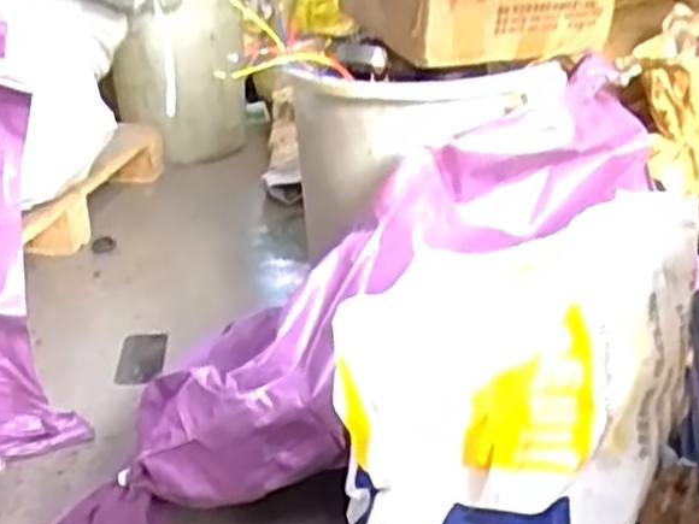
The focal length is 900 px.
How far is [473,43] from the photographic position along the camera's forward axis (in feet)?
3.702

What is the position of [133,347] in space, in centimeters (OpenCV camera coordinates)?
(-38.0, 15.0, 156.0)

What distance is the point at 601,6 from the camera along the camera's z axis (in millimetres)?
1185

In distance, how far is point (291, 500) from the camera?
1076 millimetres

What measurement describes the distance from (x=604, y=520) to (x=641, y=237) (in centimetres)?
21.6

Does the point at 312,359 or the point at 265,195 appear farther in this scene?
the point at 265,195

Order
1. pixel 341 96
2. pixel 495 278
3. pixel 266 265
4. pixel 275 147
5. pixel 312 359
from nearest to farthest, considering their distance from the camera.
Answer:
pixel 495 278 → pixel 312 359 → pixel 341 96 → pixel 266 265 → pixel 275 147

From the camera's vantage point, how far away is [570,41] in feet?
3.904

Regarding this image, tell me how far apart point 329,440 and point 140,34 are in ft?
4.381

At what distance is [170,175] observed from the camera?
2274mm

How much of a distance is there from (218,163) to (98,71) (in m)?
0.438

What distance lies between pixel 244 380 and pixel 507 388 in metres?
0.374

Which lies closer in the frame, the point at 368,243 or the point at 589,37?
the point at 368,243

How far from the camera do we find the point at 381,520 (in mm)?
760

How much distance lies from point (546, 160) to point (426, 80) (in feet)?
0.629

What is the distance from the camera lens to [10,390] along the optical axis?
3.761 feet

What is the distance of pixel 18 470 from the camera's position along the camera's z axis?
3.901ft

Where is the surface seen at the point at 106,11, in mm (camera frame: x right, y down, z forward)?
(-510, -527, 1852)

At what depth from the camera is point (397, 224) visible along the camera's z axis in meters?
1.080

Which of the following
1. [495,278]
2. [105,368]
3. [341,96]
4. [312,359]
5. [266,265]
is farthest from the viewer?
[266,265]

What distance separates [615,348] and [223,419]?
413 millimetres

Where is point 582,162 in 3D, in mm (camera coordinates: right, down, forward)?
(308, -133, 1203)

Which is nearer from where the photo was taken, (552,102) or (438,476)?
(438,476)
